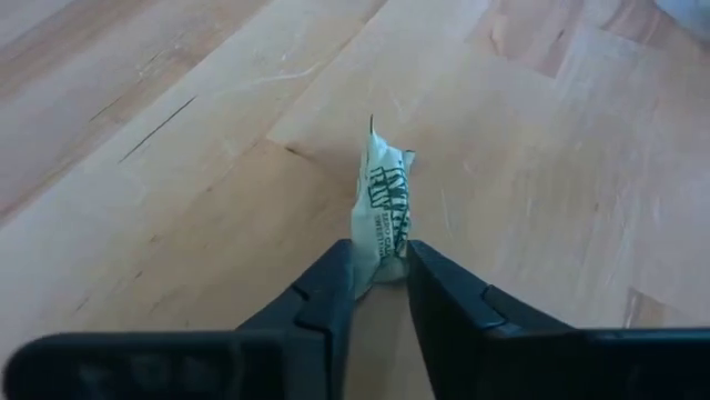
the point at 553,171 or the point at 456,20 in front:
The point at 553,171
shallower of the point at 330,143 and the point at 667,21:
The point at 330,143
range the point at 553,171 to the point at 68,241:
6.4 in
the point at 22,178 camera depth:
4.6 in
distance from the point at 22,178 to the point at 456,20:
7.3 in
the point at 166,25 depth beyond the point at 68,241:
2.0 in
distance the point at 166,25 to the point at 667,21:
9.6 in
